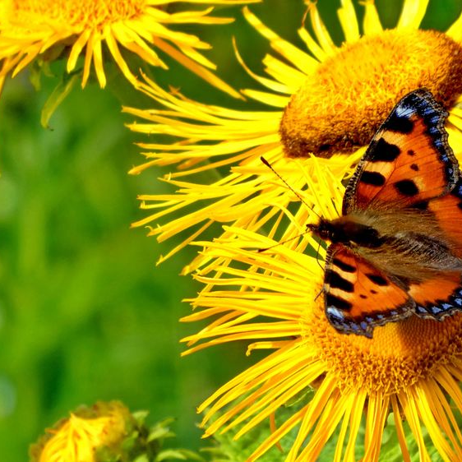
<question>What is the maximum extent of the flower disc floret @ (371, 88), in centimeters? Use a full sentence.</question>
<answer>From one end to the other, the flower disc floret @ (371, 88) is roughly 3.8 cm.</answer>
<question>Tell me the distance from the viewpoint to the flower disc floret @ (371, 88). Give it in centimeters. Use a full sentence.</question>
<answer>The flower disc floret @ (371, 88) appears at a camera distance of 25.5 cm.</answer>
<question>Range to the yellow flower @ (399, 349), in centimeters? Use a full sentence.</question>
<answer>Relative to the camera, the yellow flower @ (399, 349) sits at a depth of 23.5 cm.</answer>
<question>The butterfly @ (403, 227) — depth, in centimeters? Use a full sentence.</question>
<answer>The estimated depth of the butterfly @ (403, 227) from the camera is 24.8 cm.</answer>
